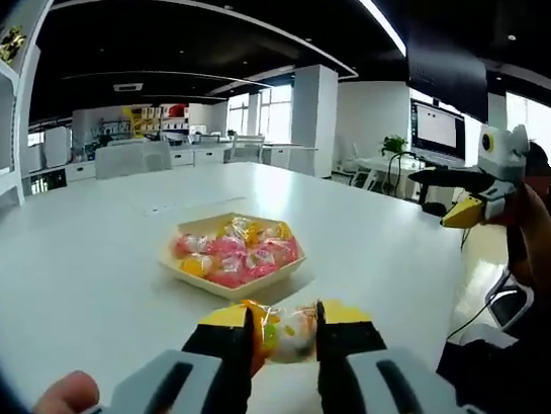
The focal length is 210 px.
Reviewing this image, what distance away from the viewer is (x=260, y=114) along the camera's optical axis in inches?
203.01

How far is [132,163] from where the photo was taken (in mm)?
914

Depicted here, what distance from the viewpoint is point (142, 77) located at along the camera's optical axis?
403.3 cm

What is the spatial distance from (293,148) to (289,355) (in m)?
3.53

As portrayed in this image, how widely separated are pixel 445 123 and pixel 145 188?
1.28 meters

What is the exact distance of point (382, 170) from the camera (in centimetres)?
195.9

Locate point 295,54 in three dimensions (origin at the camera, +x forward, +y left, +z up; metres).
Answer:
(3.428, -0.371, 3.015)

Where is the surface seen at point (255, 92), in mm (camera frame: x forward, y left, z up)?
(5109, 567, 3039)

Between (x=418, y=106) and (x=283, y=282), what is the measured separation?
35.30 inches

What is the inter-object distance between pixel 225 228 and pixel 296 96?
177.57 inches

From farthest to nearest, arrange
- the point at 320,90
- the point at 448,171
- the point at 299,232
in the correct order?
the point at 320,90
the point at 299,232
the point at 448,171

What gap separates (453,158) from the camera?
27.54 inches

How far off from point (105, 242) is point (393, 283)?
19.64 inches

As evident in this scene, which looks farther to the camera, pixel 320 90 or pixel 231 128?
pixel 231 128

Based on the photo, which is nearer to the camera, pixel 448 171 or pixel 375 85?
pixel 448 171

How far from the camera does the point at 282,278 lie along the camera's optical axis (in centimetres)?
28.0

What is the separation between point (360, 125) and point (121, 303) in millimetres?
5138

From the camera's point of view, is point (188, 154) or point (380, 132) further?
point (380, 132)

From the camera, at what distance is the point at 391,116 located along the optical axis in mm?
3851

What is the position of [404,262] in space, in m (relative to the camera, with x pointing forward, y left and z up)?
(0.308, -0.220, -0.098)

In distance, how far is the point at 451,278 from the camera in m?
0.24

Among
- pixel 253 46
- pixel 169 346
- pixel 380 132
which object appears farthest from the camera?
pixel 380 132

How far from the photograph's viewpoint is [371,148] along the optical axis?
433.2 cm
